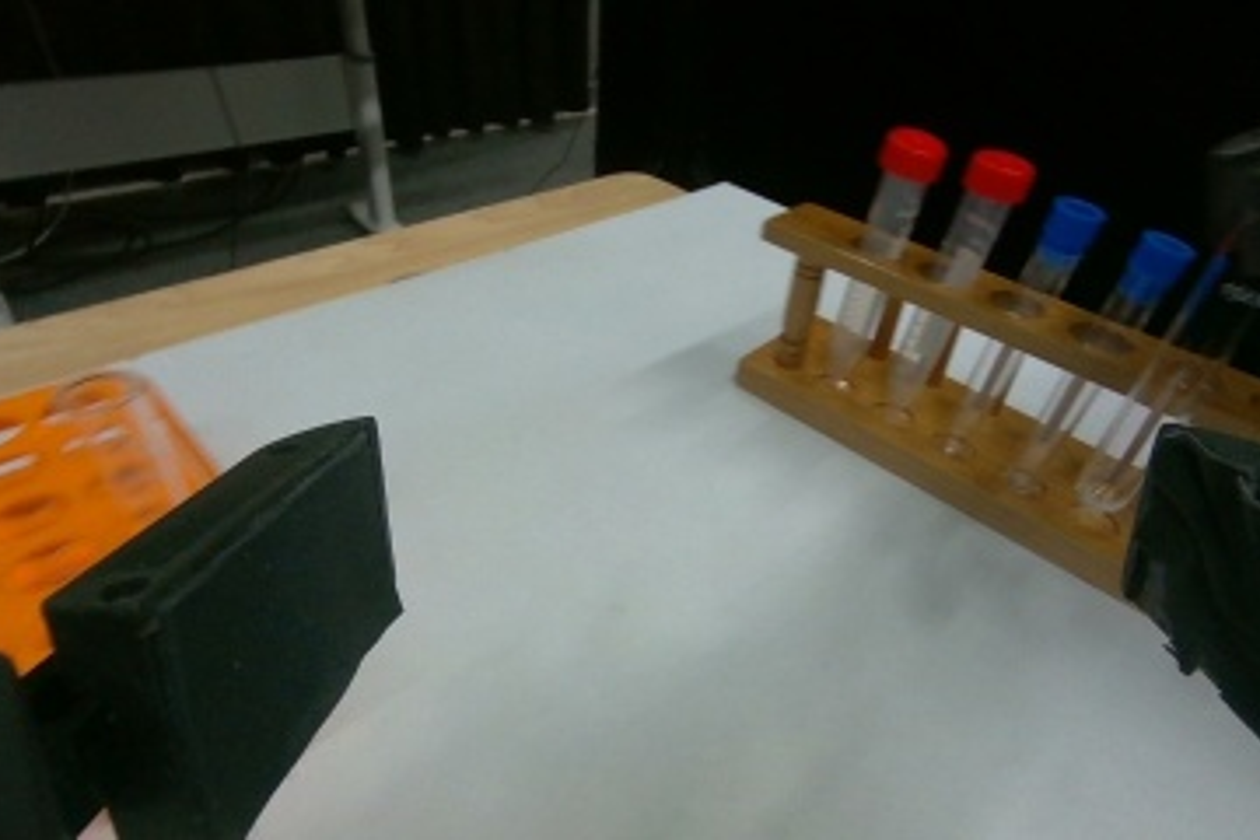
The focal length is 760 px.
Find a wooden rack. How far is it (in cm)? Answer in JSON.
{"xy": [1254, 411], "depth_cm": 24.0}
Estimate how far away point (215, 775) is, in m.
0.06
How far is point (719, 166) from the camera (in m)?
1.38
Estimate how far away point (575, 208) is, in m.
0.57
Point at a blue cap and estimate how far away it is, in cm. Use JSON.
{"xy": [1163, 253], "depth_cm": 24.4}
